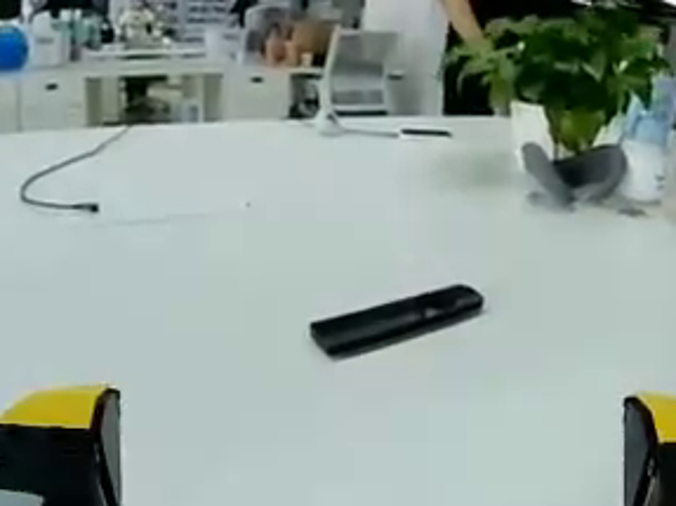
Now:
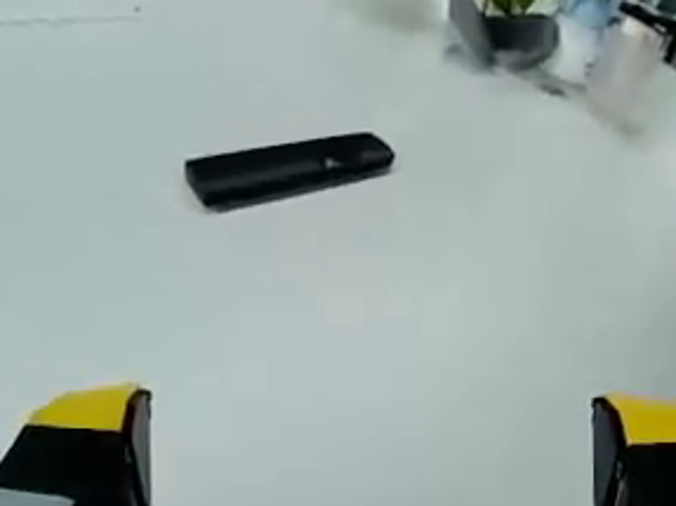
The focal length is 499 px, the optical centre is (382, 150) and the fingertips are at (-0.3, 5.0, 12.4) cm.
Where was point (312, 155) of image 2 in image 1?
[414, 308]
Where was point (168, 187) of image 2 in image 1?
[292, 345]
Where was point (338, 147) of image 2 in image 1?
[435, 298]
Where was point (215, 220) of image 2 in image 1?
[337, 366]
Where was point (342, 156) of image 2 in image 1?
[440, 305]
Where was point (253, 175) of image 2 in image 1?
[365, 329]
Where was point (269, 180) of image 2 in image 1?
[379, 331]
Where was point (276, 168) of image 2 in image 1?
[384, 321]
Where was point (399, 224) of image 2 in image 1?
[494, 353]
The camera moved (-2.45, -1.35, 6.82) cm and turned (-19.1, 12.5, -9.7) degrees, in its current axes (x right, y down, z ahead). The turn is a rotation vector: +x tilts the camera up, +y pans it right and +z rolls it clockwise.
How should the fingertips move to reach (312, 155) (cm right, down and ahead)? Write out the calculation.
Match in image 1: (414, 308)
Lens distortion: too large to triangulate
Depth: about 33.4 cm
Right of the camera = (x - centre x) * depth / focal length = (312 - 382) * 33.4 / 499 = -4.7 cm
Down from the camera = (y - centre y) * depth / focal length = (155 - 150) * 33.4 / 499 = 0.3 cm
From the fingertips = (right, down, depth) - fingertips = (-4.7, 0.3, 33.4) - (-0.3, 5.0, 12.4) = (-4.4, -4.7, 21.0) cm
Between the fingers? no
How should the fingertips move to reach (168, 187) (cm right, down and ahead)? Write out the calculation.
Match in image 1: (292, 345)
Lens distortion: too large to triangulate
Depth: about 27.7 cm
Right of the camera: about -12.7 cm
Down from the camera: about 2.2 cm
From the fingertips = (right, down, depth) - fingertips = (-12.7, 2.2, 27.7) - (-0.3, 5.0, 12.4) = (-12.4, -2.8, 15.3) cm
Between the fingers? no
